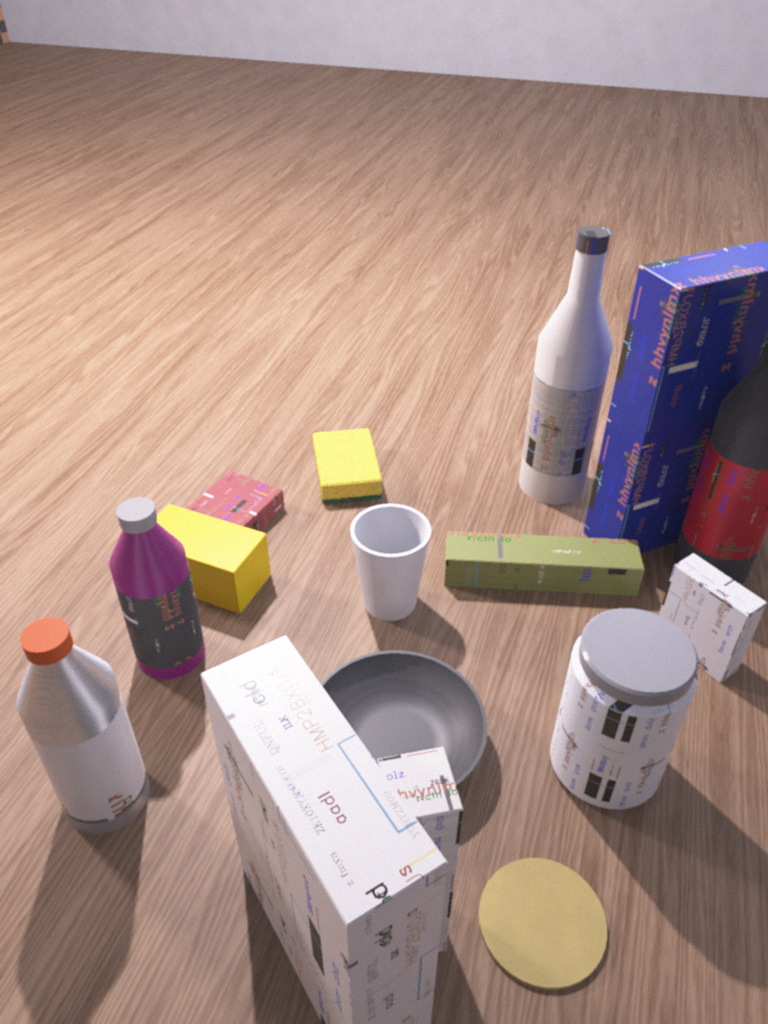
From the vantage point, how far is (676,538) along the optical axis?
2.868ft

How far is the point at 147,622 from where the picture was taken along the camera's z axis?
685mm

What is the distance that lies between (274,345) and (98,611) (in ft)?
1.833

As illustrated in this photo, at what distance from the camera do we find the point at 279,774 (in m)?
0.407

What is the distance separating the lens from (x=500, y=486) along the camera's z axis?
95.4cm

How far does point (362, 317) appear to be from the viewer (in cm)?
129.1

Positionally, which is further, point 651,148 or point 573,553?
point 651,148

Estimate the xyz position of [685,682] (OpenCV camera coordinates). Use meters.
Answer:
(0.205, 0.116, 0.553)

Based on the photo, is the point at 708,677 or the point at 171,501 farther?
the point at 171,501

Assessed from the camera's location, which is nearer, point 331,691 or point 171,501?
point 331,691

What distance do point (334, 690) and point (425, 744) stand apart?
8.9cm

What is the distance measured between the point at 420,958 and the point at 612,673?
0.228m

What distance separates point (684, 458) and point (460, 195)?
1.139 meters

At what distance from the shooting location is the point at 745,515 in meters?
0.762

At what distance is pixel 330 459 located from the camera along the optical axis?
94.5cm

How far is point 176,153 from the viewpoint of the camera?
6.445 ft

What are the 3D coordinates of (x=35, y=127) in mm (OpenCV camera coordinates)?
(-918, -1013, 2138)

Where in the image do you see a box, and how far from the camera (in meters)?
[327,842], 0.379 meters
